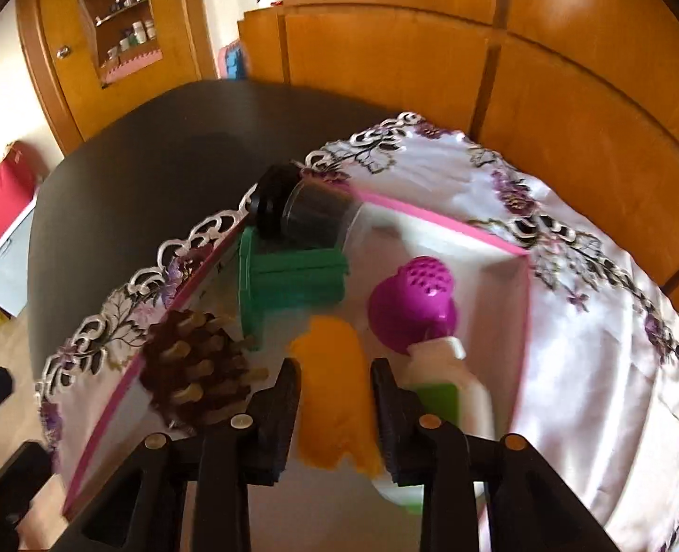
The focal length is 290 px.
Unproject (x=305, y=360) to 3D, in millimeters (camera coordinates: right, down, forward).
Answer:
(-13, 32, 107)

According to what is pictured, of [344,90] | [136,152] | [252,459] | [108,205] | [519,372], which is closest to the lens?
[252,459]

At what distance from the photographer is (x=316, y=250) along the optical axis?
15.7cm

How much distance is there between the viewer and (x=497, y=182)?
257 mm

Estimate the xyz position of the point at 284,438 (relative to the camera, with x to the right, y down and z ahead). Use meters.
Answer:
(-0.016, 0.048, 0.074)

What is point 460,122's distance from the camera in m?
0.344

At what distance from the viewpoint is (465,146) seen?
298 millimetres

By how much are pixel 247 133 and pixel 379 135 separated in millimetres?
171

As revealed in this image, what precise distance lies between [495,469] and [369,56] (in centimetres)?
49.3

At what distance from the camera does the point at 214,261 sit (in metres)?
0.170

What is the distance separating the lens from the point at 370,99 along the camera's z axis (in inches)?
16.22

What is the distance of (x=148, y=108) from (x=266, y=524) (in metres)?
0.797

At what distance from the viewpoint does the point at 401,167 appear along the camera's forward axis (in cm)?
26.7

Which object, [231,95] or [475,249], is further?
[231,95]

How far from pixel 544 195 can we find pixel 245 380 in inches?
13.56

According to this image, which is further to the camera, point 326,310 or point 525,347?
point 326,310

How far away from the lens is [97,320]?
0.571 feet

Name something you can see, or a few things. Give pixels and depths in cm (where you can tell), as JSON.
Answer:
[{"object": "green label", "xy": [455, 390], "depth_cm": 10.3}, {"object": "flowered white cloth", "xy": [600, 291]}, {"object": "dark jar", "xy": [304, 216], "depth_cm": 17.3}, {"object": "pink-rimmed box", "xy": [440, 223], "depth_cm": 18.6}, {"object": "brown brush", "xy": [191, 371], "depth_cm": 10.5}, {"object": "black table", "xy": [154, 150], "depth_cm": 34.2}]
